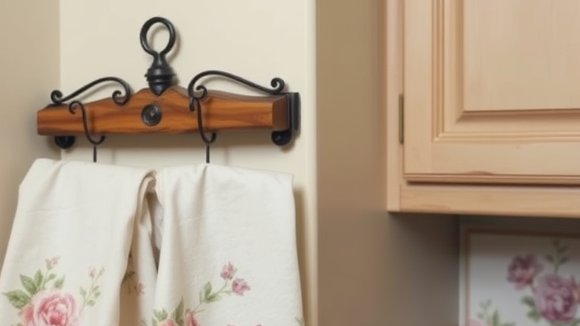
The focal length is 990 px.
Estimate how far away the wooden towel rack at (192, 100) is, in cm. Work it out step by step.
Opposite edges: (37, 111), (300, 115)
Actual span ≈ 34.4 cm
Apparent span = √((300 − 37)² + (115 − 111)²) = 263 px
Depth = focal length × actual span ÷ apparent span = 990 × 34.4 ÷ 263 = 129.5 cm
